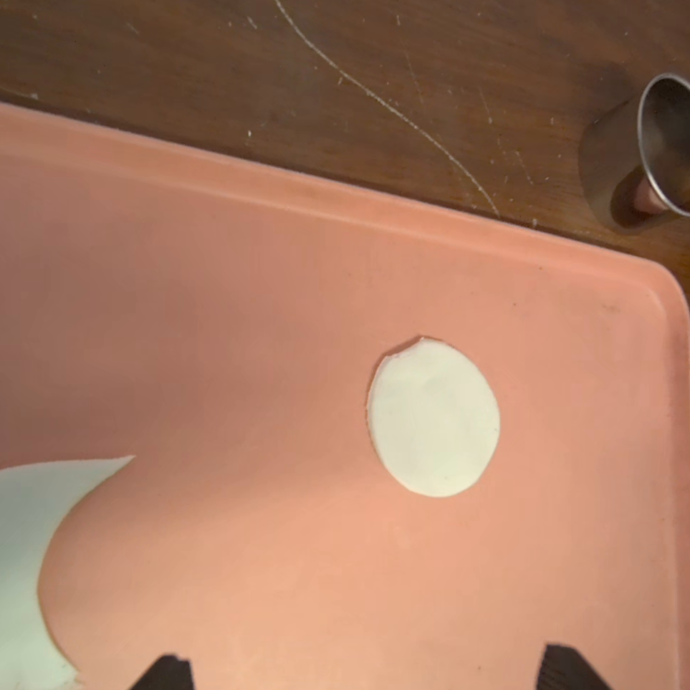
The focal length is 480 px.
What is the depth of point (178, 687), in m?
0.083
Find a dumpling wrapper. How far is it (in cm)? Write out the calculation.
Pixel: (435, 410)
Opposite edges: (398, 353), (468, 487)
Size in the image = √((468 - 398)² + (487 - 353)²) = 151 px
Actual size ≈ 6.7 cm
Distance = focal length · actual size / size in the image = 480 · 6.7 / 151 = 21.3 cm
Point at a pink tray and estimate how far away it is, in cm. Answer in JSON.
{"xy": [124, 293], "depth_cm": 16.7}
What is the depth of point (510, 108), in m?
0.254
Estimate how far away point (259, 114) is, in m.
0.194
